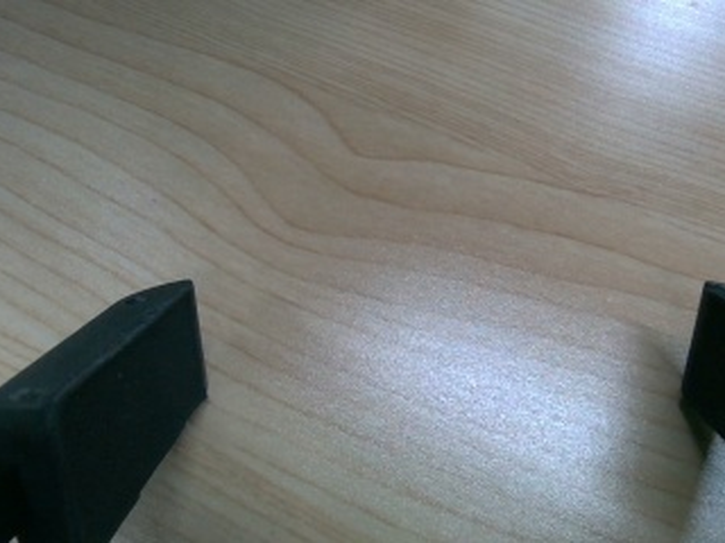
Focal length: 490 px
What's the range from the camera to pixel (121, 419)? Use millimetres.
I'd estimate 65 mm.

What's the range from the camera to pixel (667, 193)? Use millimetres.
I'd estimate 113 mm.

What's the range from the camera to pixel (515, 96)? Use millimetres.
I'd estimate 129 mm.

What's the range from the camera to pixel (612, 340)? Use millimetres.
I'd estimate 99 mm.

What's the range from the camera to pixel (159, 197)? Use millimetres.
I'd estimate 122 mm.

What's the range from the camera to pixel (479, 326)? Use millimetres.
I'd estimate 102 mm.

